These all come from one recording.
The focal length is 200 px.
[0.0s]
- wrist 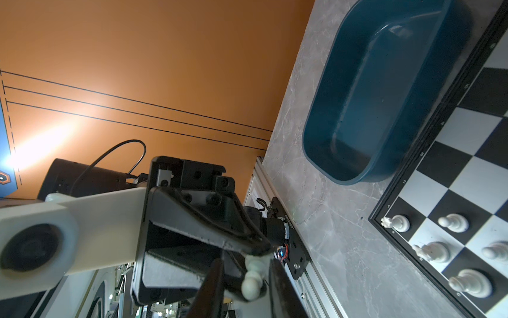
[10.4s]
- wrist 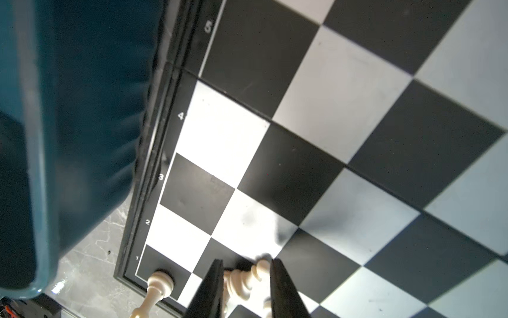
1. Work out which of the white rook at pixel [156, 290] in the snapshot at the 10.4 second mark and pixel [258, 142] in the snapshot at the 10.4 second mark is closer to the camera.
Pixel [258, 142] in the snapshot at the 10.4 second mark.
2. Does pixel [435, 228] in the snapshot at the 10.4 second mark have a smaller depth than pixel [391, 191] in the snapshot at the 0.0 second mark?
Yes.
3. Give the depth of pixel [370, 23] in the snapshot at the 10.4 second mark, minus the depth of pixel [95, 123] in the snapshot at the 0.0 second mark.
-52.9 centimeters.
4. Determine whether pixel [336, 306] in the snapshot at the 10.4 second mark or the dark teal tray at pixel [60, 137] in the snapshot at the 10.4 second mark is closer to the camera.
The dark teal tray at pixel [60, 137] in the snapshot at the 10.4 second mark.
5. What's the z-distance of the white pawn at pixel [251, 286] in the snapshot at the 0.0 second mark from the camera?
Approx. 9.0 centimeters.
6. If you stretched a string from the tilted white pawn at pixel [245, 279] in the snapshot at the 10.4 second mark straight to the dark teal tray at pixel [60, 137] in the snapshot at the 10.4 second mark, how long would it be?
Approx. 10.6 centimeters.
